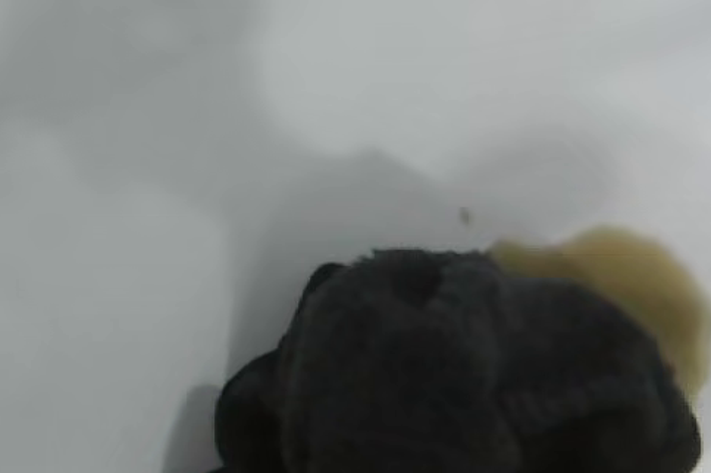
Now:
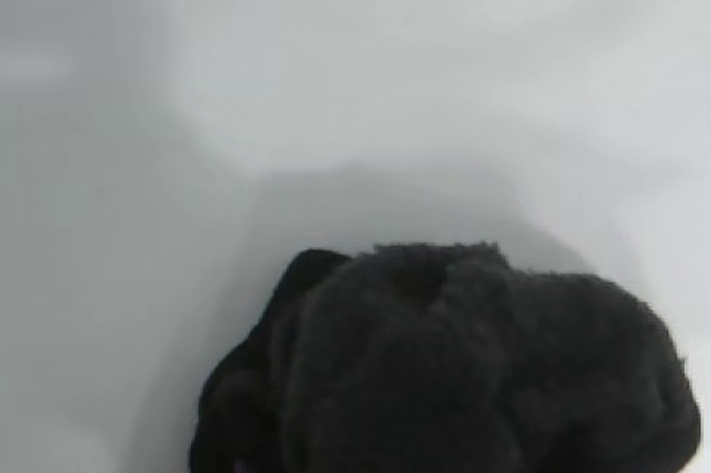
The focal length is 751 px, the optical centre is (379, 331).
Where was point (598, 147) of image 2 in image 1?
out of view
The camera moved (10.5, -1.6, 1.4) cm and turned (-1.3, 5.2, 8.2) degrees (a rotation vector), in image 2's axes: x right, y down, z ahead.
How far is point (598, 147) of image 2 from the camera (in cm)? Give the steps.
In image 1: out of view, so can't triangulate
Depth by eye: about 14.0 cm
